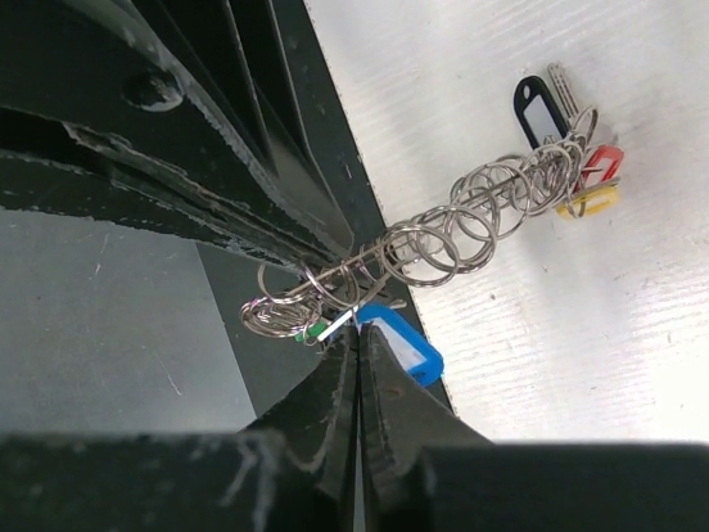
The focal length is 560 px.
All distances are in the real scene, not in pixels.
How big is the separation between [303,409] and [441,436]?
23 millimetres

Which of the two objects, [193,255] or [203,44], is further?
[193,255]

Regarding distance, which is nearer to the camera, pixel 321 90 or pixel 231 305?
pixel 321 90

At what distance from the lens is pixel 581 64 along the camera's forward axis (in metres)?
0.24

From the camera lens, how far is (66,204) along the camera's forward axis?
97 mm

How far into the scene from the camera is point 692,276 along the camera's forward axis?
0.23 m

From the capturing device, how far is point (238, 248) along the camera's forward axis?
0.412 ft

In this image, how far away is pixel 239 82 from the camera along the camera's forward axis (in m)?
0.12

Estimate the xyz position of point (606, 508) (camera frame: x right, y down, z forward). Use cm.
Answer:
(1.4, 1.3, 3.0)

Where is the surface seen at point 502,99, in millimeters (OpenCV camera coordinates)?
(70, -79, 261)

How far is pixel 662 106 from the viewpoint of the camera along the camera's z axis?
9.16 inches

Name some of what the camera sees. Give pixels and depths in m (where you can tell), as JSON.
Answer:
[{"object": "yellow tag", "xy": [587, 198]}, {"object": "black-tagged key", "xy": [538, 111], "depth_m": 0.254}, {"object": "red tag", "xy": [603, 162], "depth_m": 0.237}, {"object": "blue plastic tag", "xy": [406, 346]}]

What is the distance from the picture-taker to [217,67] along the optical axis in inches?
4.47

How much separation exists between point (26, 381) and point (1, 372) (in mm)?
32

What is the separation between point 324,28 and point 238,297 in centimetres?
16.3

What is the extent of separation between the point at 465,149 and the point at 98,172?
20.8cm

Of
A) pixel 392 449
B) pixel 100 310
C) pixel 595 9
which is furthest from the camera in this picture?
pixel 100 310

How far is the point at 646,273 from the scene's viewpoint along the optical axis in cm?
24.3
